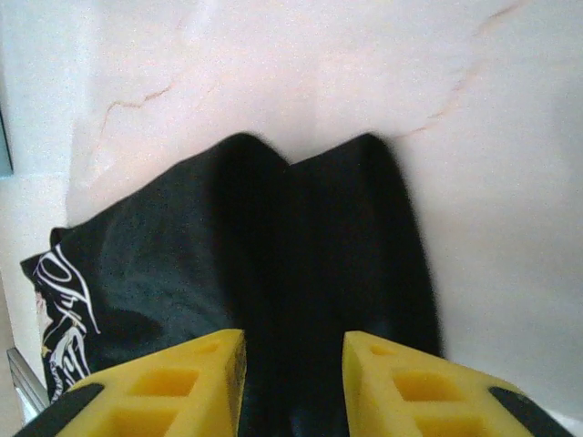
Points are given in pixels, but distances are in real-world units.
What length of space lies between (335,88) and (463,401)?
0.335 feet

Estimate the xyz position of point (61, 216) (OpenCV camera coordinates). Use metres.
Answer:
(-0.212, -0.002, 0.329)

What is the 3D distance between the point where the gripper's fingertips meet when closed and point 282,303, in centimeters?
3.7

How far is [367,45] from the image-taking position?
0.380ft

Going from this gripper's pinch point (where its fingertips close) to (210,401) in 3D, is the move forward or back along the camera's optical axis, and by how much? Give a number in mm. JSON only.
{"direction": "back", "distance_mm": 32}

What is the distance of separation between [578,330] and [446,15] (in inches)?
3.66

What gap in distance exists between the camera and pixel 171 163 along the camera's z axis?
199 mm

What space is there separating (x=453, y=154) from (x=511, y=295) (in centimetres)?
4.4

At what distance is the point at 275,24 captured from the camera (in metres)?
0.14

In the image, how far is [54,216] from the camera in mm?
342

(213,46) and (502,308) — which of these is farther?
(213,46)

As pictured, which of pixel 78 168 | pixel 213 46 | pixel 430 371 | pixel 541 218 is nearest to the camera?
pixel 430 371

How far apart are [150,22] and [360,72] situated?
12.9cm

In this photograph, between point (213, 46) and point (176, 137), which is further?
point (176, 137)

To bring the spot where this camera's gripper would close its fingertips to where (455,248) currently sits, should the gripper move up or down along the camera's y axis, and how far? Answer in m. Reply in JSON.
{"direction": "up", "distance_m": 0.024}

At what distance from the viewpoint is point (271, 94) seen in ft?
0.47

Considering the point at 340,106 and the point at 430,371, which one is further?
the point at 340,106

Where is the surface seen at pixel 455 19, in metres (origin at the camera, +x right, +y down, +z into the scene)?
(0.046, -0.055, 0.099)

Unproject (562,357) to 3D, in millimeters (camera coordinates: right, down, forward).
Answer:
(75, 38, 98)

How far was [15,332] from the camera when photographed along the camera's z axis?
1.855 ft

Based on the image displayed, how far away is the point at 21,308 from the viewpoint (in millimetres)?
508

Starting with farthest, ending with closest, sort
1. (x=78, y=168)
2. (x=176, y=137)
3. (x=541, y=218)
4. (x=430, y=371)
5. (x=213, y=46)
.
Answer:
(x=78, y=168)
(x=176, y=137)
(x=213, y=46)
(x=541, y=218)
(x=430, y=371)

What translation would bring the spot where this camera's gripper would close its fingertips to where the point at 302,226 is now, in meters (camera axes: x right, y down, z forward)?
(0.003, -0.031, 0.038)

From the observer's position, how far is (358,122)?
0.404 feet

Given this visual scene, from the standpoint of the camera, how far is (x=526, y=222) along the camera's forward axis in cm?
9.7

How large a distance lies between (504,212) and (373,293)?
0.05m

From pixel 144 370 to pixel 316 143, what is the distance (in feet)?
0.32
